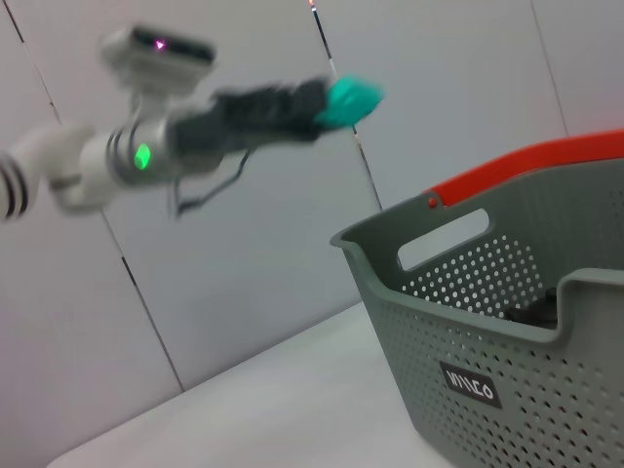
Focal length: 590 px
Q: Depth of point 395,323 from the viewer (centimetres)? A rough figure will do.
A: Roughly 45 cm.
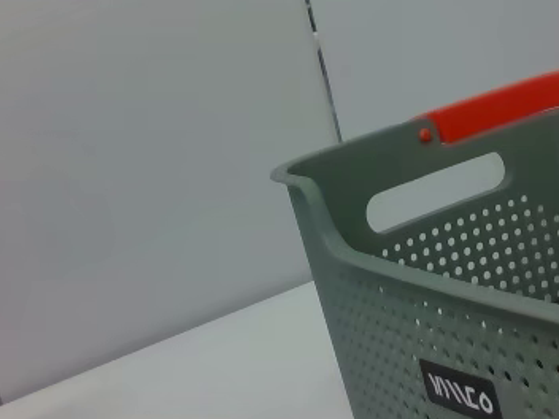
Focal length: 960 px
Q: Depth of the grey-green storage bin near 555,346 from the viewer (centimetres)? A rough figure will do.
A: Roughly 37 cm.
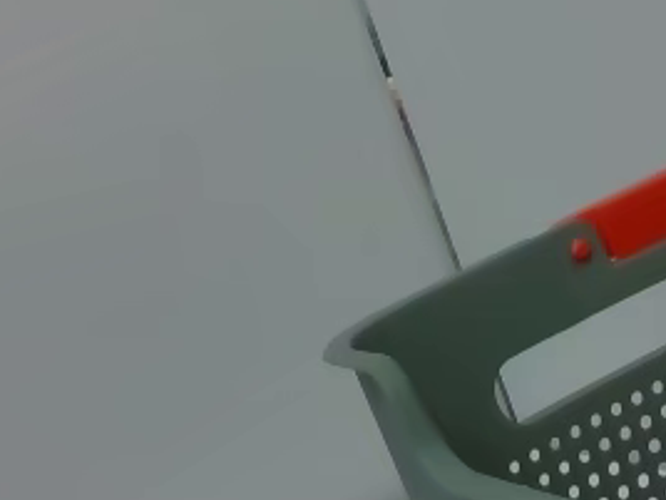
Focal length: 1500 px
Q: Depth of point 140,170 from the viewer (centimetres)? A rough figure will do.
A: Roughly 88 cm.
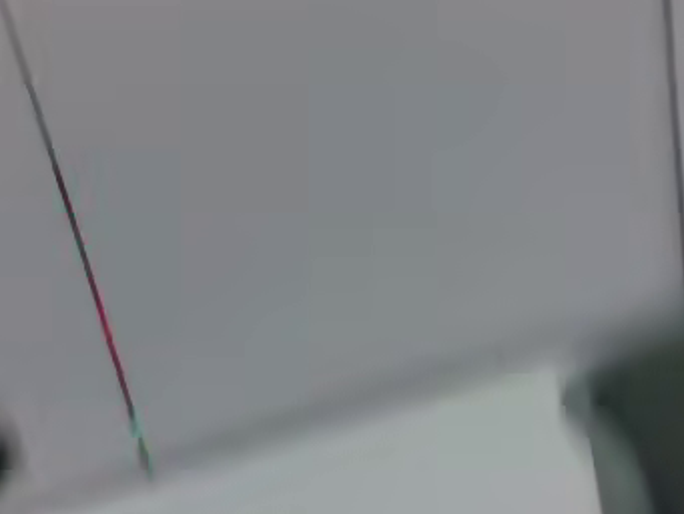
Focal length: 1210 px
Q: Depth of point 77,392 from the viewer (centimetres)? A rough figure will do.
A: Roughly 79 cm.
